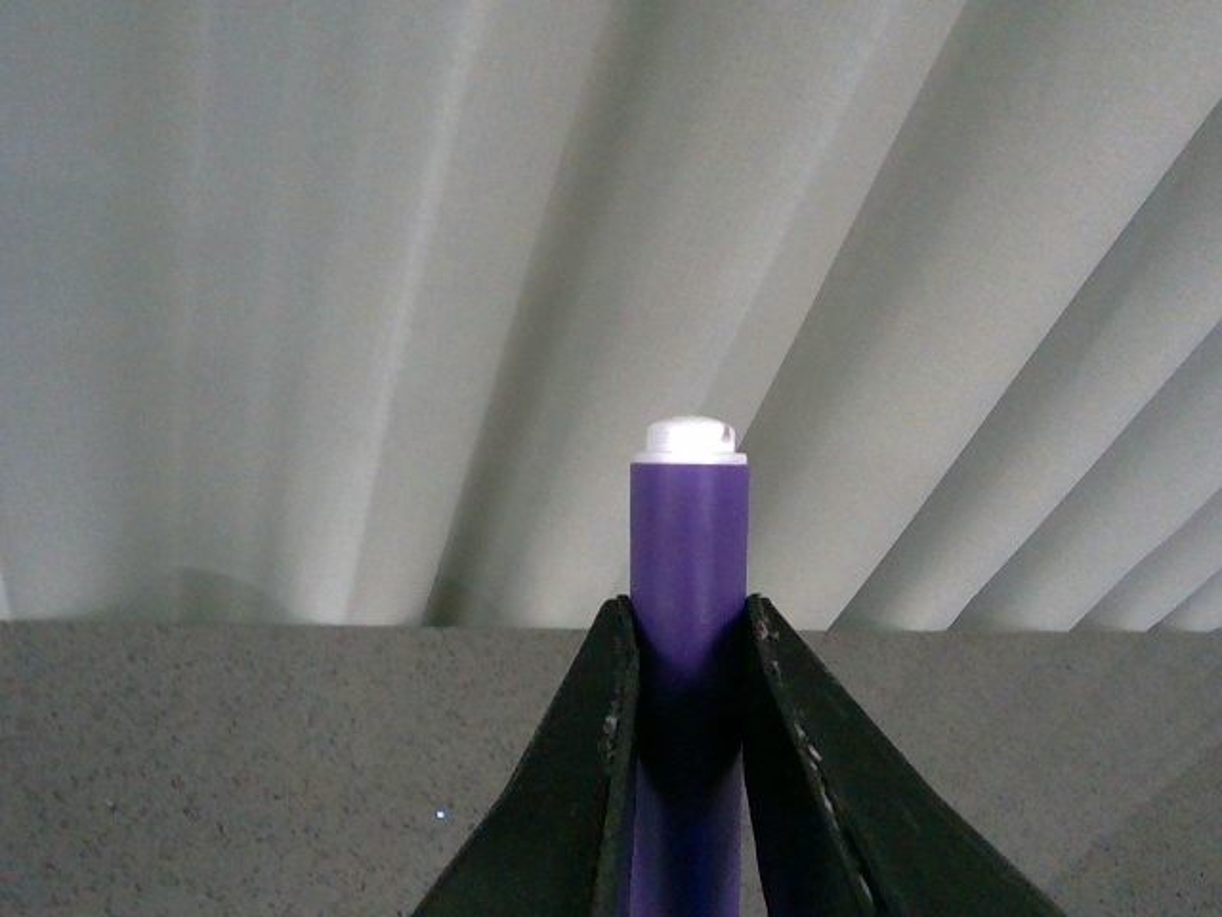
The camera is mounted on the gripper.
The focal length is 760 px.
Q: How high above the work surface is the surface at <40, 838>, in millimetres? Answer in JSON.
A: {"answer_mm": 0}
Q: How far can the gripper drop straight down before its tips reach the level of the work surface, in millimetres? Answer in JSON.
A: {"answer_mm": 268}
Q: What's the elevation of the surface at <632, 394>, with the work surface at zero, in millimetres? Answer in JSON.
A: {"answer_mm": 173}
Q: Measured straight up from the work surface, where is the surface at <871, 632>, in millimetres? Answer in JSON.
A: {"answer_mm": 0}
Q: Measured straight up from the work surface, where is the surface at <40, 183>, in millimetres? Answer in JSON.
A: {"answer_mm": 217}
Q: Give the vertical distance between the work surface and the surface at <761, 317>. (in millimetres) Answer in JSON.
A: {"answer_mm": 232}
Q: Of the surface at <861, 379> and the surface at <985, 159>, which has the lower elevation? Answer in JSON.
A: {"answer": "surface at <861, 379>"}
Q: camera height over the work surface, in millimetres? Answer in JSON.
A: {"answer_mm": 332}
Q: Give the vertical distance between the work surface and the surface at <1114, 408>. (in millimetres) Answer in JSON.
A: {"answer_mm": 228}
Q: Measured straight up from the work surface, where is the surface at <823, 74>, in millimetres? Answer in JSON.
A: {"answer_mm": 340}
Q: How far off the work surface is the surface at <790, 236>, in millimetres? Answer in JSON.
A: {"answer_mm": 274}
